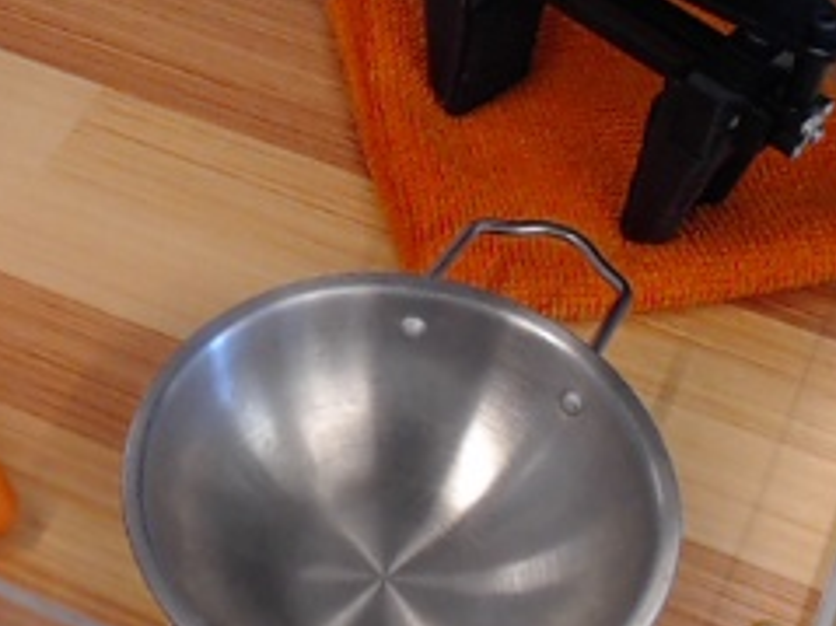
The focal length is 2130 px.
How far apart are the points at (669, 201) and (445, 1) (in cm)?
6.6
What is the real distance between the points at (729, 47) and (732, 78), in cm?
0.6
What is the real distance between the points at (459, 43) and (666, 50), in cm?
5.1
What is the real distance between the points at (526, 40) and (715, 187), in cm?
5.6
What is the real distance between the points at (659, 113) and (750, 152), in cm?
3.1
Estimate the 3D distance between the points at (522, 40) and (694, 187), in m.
0.07
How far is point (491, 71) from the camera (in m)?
0.48
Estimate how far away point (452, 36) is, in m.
0.46
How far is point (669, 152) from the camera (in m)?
0.42
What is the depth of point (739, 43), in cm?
41.5
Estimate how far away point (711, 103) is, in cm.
41.0
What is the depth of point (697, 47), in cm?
42.5
